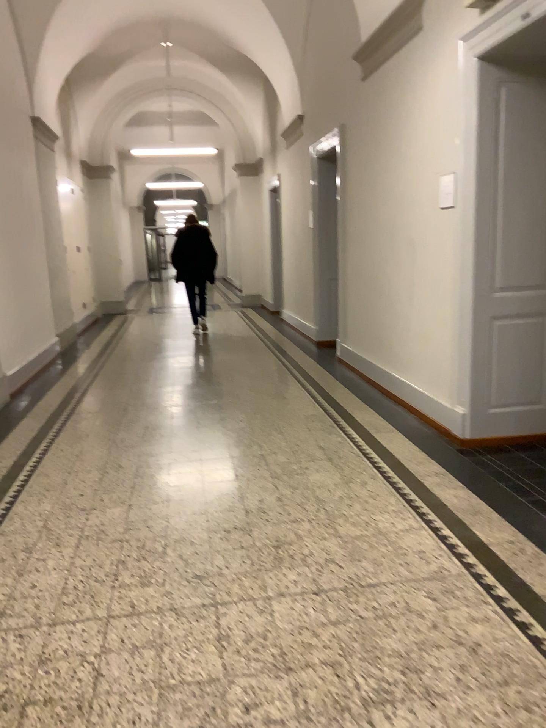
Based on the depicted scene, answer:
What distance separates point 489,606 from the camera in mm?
2225

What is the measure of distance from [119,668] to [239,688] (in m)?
0.40

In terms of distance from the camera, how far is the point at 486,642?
79.7 inches

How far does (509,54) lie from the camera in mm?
3422

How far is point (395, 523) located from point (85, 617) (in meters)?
1.45

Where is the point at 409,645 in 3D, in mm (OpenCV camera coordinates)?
(458, 963, 2014)

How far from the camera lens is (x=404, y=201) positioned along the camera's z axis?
459cm

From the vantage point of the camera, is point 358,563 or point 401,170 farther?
point 401,170

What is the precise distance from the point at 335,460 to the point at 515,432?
1192 mm

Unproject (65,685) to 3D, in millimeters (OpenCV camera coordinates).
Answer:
(-644, 1028, 1890)

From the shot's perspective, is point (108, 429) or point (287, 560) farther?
point (108, 429)

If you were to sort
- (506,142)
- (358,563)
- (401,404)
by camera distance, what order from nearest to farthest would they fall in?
(358,563) < (506,142) < (401,404)

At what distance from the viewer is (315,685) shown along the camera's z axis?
6.07 feet

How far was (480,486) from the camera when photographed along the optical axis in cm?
327

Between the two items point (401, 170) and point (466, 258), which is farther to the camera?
point (401, 170)

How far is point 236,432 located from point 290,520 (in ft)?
4.70

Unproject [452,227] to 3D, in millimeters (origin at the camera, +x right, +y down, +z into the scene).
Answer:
(1141, -813, 3830)

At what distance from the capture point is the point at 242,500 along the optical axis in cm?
320

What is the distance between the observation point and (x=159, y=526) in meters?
2.94

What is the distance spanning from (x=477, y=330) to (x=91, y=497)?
2.50 metres

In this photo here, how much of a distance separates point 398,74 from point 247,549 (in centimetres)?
369

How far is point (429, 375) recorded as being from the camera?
4.47 meters

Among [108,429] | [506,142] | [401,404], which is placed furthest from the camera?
[401,404]
